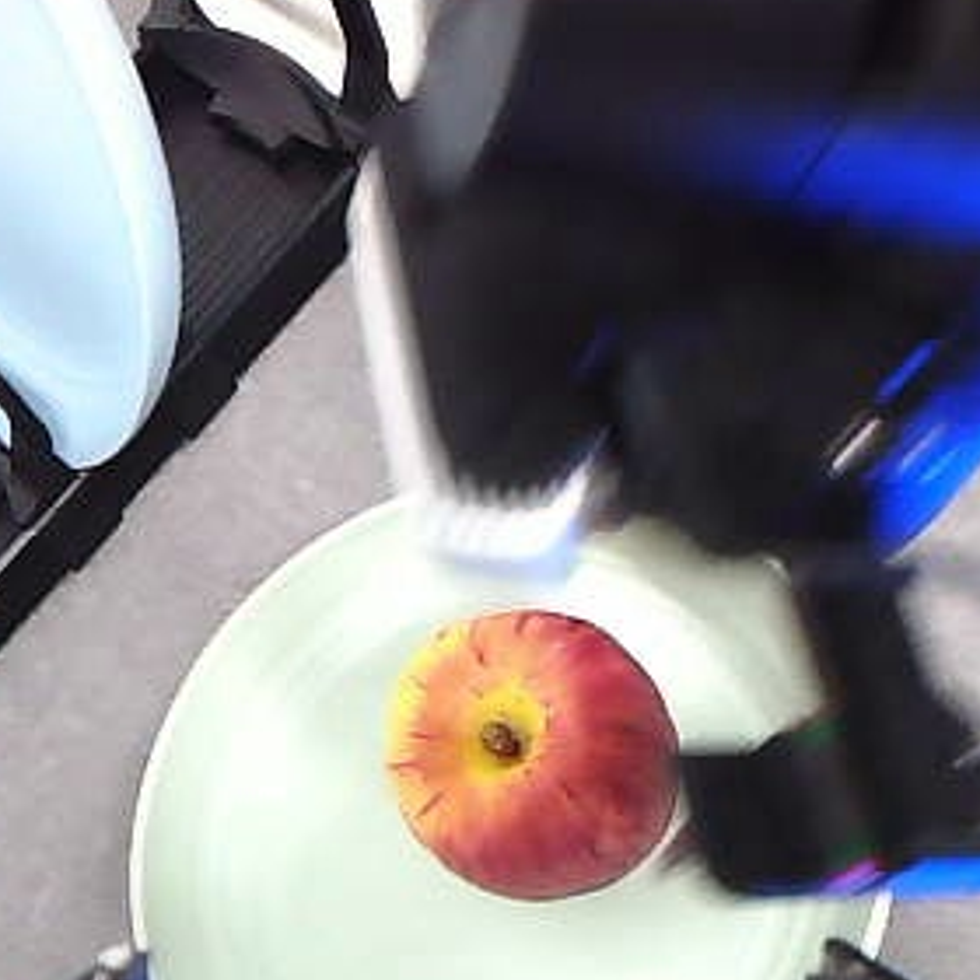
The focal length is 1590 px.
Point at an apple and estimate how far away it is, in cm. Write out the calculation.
Location: (530, 729)
Edge pixels: (530, 610), (530, 897)
Size in pixels = 897 - 610 = 287 px
Real size ≈ 6.0 cm
Distance from the camera = focal length * real size / size in pixels = 1590 * 6.0 / 287 = 33.2 cm
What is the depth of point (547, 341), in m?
0.191
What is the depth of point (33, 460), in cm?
48.5
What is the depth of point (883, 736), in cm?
23.3
